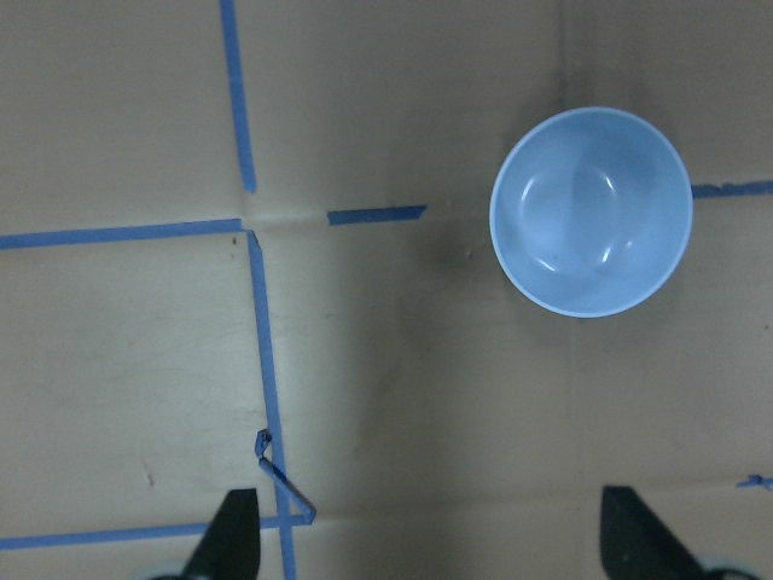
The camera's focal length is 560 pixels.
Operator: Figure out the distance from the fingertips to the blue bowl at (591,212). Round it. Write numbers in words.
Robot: Thirty centimetres
